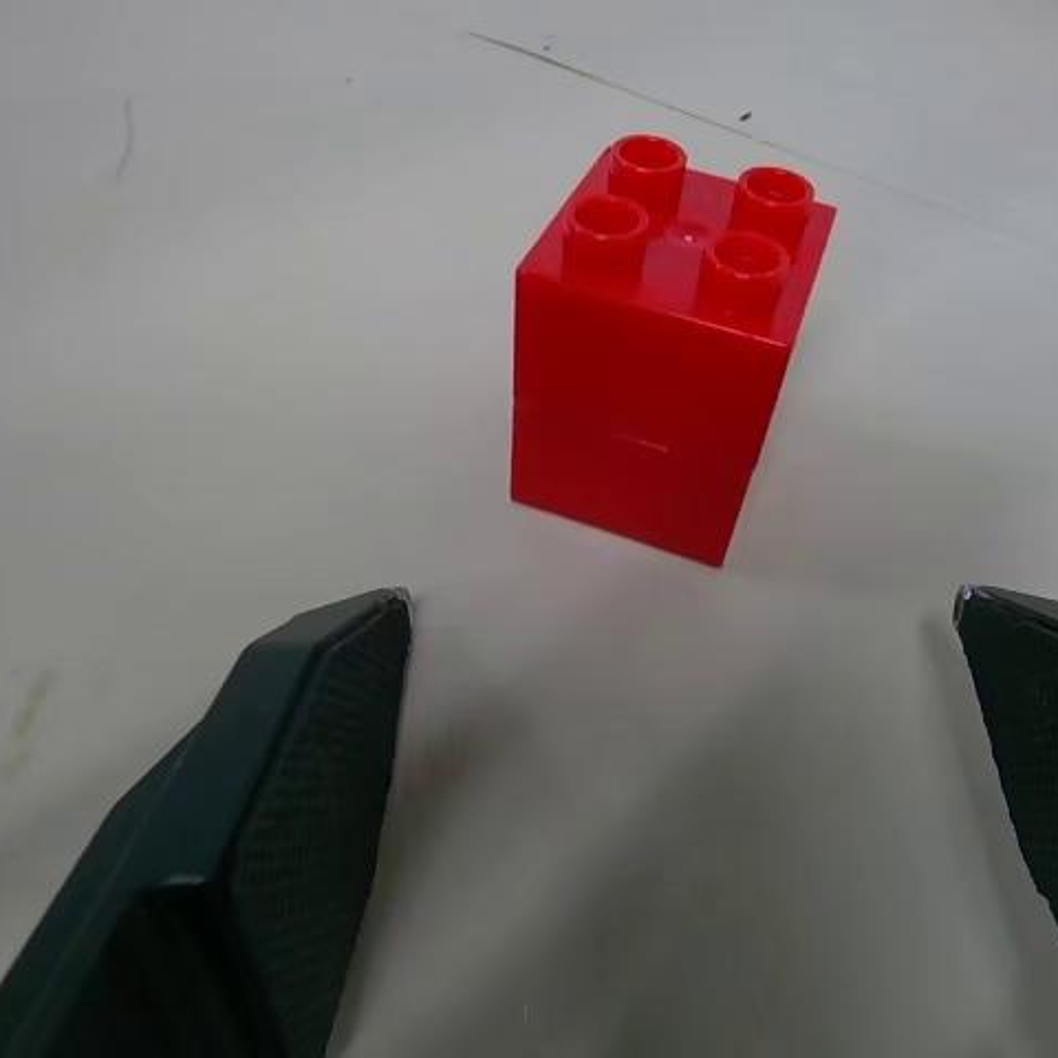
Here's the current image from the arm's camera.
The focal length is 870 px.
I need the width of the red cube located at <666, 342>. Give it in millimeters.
approx. 30 millimeters

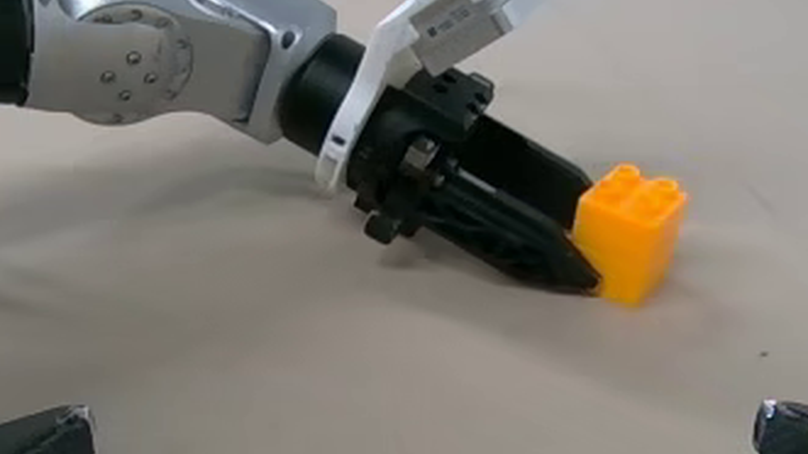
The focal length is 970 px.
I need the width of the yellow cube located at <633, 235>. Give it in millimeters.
approx. 40 millimeters

